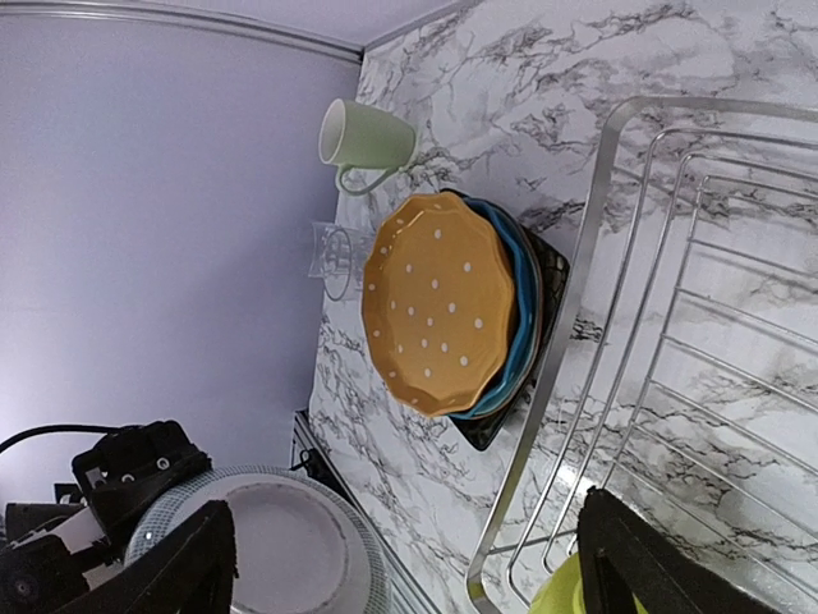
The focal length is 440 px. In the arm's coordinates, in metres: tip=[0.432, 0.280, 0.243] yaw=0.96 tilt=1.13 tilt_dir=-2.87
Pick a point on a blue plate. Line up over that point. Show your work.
Blue plate: pixel (495, 397)
Going straight down, the gripper lands at: (724, 414)
Error right in the picture ≈ -0.165 m
Error up in the picture ≈ 0.014 m
Picture right, in the arm's axes = (cos(yaw), sin(yaw)) = (cos(0.96), sin(0.96)) = (0.574, 0.819)
Picture up, in the arm's axes = (-sin(yaw), cos(yaw)) = (-0.819, 0.574)
Move = error right · picture right + error up · picture up = -0.165 · (0.574, 0.819) + 0.014 · (-0.819, 0.574) = (-0.106, -0.127) m
New position = tip + move = (0.432, 0.280) + (-0.106, -0.127) = (0.326, 0.153) m
Length of the move = √((-0.106)² + (-0.127)²) = 0.165 m
Lined up to begin with (within 0.02 m)? 0.165 ≥ 0.02, so no
